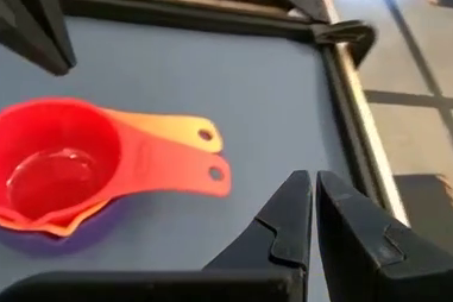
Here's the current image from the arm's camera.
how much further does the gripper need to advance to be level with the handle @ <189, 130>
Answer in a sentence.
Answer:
To be level with the handle @ <189, 130>, the gripper must still advance 14.1 centimeters.
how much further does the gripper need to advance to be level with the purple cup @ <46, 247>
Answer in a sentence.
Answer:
To be level with the purple cup @ <46, 247>, the gripper must still advance 9.6 centimeters.
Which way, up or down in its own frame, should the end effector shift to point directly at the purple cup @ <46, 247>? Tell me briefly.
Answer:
Shift down.
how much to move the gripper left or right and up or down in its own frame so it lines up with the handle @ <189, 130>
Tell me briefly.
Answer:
Go 7.2 centimeters left and 3.5 centimeters down.
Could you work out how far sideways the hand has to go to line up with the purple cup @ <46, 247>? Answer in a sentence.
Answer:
The lateral offset of the purple cup @ <46, 247> from the gripper fingertips is 15.3 centimeters left.
